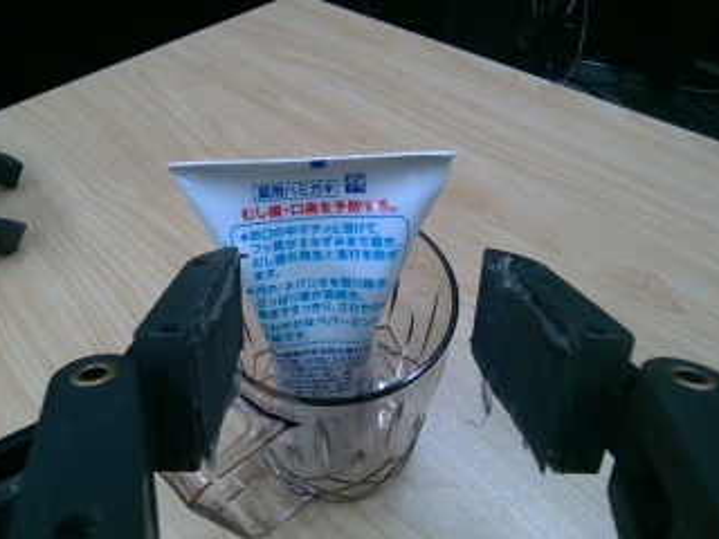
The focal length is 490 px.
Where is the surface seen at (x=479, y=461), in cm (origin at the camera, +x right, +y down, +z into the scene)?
(5.2, 8.3, 21.5)

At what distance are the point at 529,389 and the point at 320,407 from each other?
59mm

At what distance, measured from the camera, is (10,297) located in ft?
0.888

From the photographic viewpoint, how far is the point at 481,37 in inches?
55.26

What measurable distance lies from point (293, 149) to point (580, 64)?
1.674 m

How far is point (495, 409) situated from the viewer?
23.2 cm

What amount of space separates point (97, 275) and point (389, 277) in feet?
0.768

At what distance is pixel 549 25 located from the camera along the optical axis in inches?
61.15

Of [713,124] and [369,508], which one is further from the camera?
[713,124]

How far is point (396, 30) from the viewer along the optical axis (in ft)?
1.644

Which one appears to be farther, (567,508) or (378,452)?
(567,508)

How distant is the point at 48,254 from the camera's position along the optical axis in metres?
0.293

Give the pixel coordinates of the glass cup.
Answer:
(340, 450)

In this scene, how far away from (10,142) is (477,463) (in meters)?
0.417

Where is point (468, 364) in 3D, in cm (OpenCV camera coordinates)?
(5.3, 4.7, 24.7)

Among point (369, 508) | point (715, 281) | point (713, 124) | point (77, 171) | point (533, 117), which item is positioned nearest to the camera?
point (369, 508)

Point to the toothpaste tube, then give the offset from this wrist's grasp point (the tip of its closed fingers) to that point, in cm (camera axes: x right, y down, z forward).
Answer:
(324, 263), offset (-0.8, -0.8, 0.4)

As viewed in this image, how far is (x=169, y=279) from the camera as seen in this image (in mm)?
280

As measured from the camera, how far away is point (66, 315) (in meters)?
0.263
